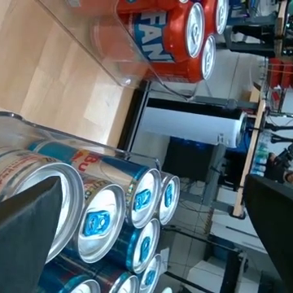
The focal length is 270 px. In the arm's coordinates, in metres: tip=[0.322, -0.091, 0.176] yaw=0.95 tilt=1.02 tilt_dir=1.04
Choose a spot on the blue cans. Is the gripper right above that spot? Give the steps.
Blue cans: pixel (112, 212)
Spot straight below the gripper: (67, 167)
Offset right in the image ≈ 0.042 m
Offset up in the image ≈ -0.047 m
Image right, in the arm's axes = (cos(yaw), sin(yaw)) = (cos(0.95), sin(0.95)) = (0.582, 0.813)
Image up, in the arm's axes = (-sin(yaw), cos(yaw)) = (-0.813, 0.582)
Move = offset right * image right + offset up * image up = 0.042 * (0.582, 0.813) + (-0.047) * (-0.813, 0.582) = (0.063, 0.007) m
New position = tip + move = (0.322, -0.091) + (0.063, 0.007) = (0.385, -0.084) m
Length of the move = sqrt(0.063^2 + 0.007^2) = 0.063 m
Lined up (within 0.02 m)? 0.063 >= 0.02, so no
